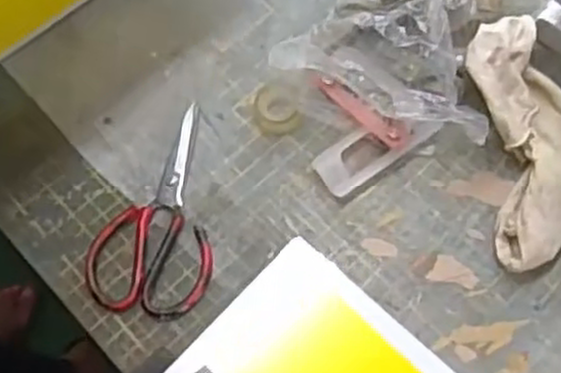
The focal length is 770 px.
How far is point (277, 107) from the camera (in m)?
0.742
